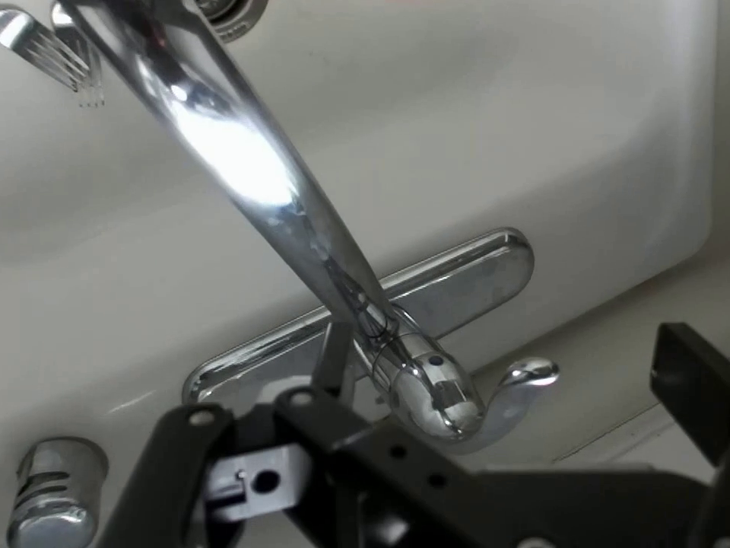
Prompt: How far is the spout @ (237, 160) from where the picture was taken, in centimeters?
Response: 17.5 centimeters.

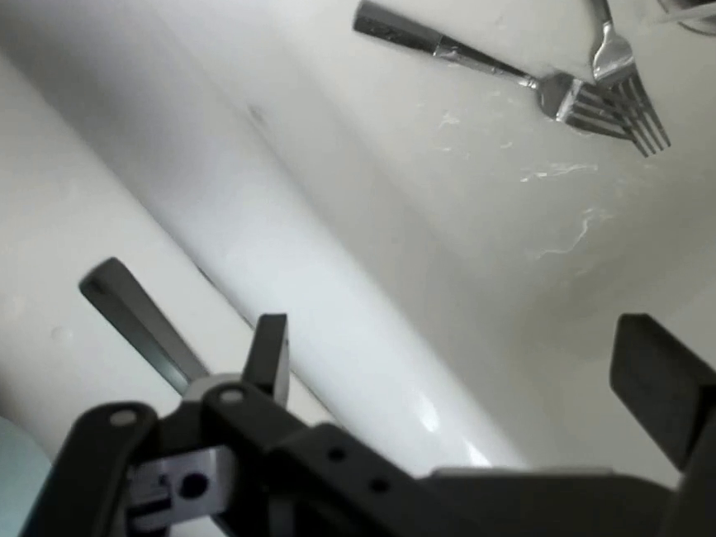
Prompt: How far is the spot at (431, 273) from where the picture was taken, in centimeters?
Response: 36.7 centimeters.

